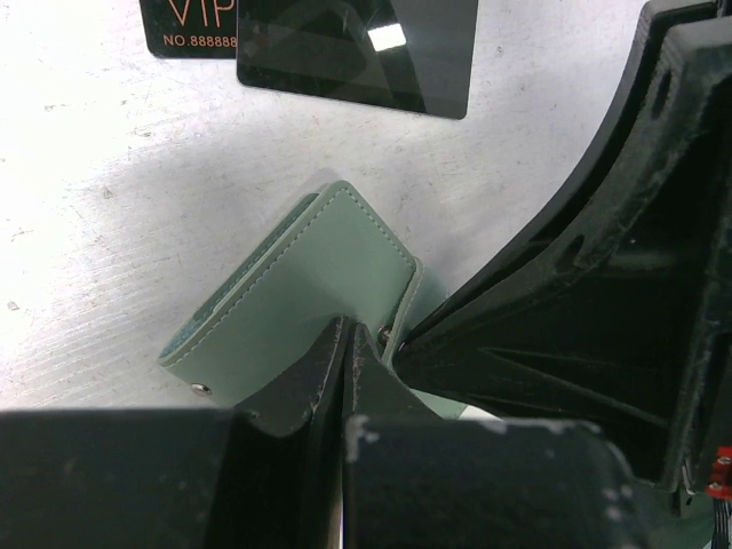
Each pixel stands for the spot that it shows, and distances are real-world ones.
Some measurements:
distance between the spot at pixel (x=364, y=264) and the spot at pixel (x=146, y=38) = 9 centimetres
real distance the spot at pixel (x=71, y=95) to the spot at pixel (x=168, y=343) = 7 centimetres
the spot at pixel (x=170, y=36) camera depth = 12 centimetres
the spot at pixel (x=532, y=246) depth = 12 centimetres
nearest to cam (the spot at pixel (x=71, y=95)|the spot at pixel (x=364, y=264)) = The spot at pixel (x=71, y=95)
